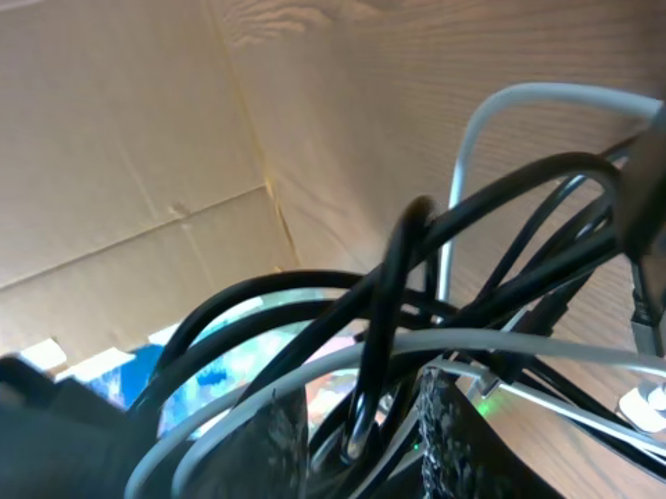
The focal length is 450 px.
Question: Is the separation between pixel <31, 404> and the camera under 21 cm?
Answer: yes

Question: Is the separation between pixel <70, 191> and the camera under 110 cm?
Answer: yes

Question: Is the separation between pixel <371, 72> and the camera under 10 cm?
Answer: no

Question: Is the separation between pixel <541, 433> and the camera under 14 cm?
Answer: no

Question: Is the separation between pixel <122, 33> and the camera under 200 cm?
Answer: yes

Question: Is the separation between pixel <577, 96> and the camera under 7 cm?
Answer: no

